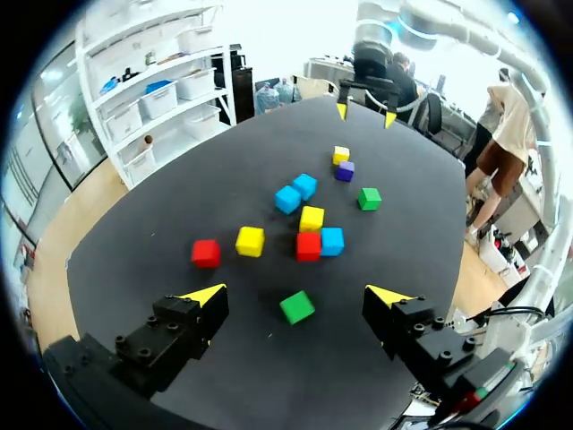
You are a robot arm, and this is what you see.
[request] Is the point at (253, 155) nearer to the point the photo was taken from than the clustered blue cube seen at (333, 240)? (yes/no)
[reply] no
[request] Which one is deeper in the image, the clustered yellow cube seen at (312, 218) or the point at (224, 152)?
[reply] the point at (224, 152)
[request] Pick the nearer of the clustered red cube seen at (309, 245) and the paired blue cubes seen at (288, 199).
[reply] the clustered red cube
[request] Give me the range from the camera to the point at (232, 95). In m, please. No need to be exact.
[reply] 1.40 m
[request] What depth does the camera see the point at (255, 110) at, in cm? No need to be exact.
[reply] 193 cm
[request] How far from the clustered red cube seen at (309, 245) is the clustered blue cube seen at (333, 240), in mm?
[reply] 35 mm
